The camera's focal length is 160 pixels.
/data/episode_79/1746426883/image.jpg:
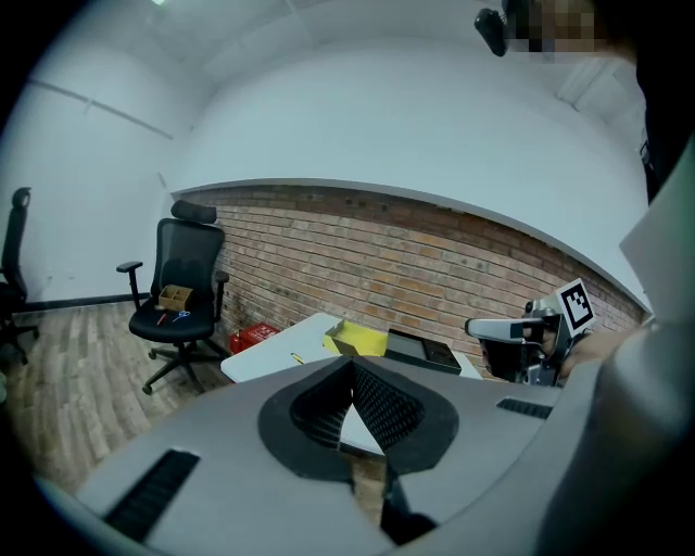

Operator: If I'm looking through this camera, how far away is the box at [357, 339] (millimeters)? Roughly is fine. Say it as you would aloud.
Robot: six hundred sixty millimetres
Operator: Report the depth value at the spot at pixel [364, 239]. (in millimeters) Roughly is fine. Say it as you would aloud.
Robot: eight hundred twenty-eight millimetres
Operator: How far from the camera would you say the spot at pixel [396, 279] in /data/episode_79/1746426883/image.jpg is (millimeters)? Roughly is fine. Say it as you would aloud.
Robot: seven hundred eighty-nine millimetres
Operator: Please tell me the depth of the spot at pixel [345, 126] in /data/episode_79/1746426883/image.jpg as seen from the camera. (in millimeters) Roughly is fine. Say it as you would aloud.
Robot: six hundred eighty-seven millimetres
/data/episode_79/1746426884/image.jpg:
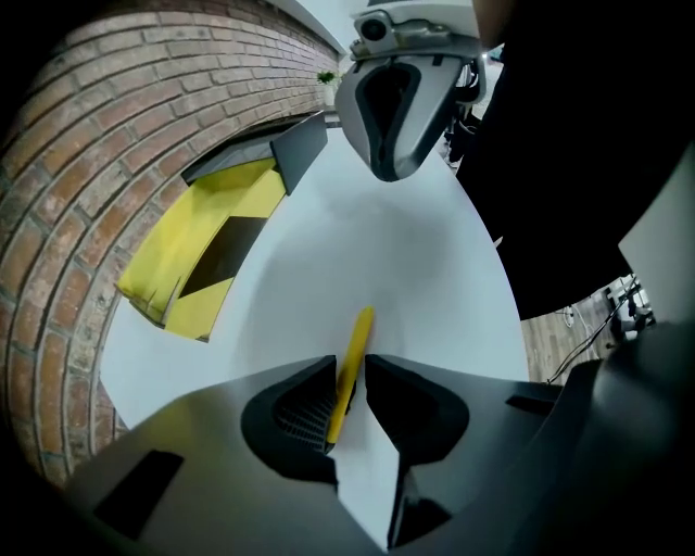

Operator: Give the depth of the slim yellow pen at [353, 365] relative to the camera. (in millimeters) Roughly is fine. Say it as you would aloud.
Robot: one hundred sixteen millimetres
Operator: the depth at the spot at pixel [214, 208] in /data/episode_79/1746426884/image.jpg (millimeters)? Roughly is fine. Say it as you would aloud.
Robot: two hundred sixteen millimetres
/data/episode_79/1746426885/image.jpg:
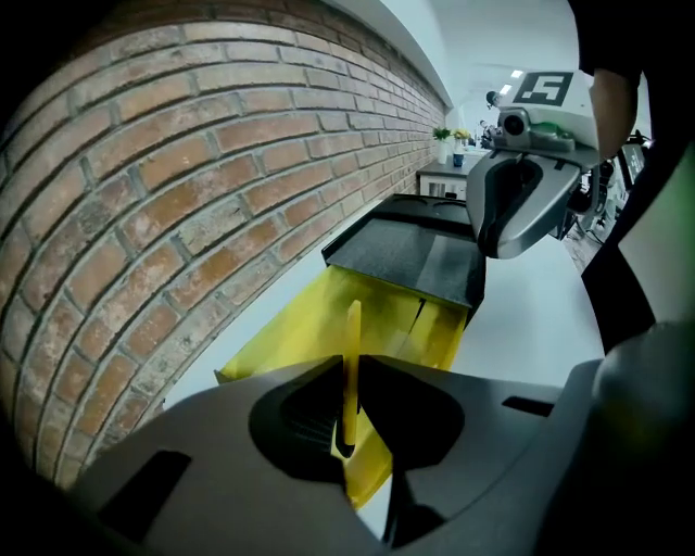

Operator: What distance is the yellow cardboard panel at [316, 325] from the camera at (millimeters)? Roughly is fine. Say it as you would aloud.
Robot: two hundred twenty-five millimetres
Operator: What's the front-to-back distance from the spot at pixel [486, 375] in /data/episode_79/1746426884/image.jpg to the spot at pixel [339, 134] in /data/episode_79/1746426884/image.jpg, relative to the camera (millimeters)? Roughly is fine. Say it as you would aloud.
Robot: two hundred seventy-four millimetres
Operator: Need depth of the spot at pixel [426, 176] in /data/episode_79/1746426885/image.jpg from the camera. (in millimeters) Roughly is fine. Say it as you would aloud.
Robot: eight hundred seventy-six millimetres
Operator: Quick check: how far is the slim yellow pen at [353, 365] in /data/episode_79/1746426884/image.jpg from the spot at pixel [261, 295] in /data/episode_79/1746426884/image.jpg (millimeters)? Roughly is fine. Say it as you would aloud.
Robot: one hundred two millimetres
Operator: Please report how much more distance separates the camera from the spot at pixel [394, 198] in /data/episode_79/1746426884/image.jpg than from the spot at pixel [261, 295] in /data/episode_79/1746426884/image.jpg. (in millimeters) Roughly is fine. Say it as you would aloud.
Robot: fifty-seven millimetres
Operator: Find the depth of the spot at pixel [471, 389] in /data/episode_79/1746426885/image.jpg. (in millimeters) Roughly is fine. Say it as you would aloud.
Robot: forty-four millimetres
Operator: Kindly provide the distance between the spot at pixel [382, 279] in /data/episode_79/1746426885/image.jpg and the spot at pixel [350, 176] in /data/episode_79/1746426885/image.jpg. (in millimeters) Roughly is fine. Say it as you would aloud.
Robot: three hundred eighty-nine millimetres
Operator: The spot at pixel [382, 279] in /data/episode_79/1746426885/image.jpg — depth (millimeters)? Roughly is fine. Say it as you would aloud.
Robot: one hundred ninety-two millimetres
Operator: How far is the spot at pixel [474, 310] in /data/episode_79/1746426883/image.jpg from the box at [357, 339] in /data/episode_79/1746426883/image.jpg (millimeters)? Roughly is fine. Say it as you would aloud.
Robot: five hundred ninety-four millimetres
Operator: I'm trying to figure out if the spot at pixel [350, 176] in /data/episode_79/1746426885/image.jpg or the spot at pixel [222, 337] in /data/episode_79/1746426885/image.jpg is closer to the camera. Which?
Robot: the spot at pixel [222, 337] in /data/episode_79/1746426885/image.jpg
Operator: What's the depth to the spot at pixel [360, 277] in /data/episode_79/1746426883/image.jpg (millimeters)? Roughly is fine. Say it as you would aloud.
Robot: eight hundred thirty-seven millimetres
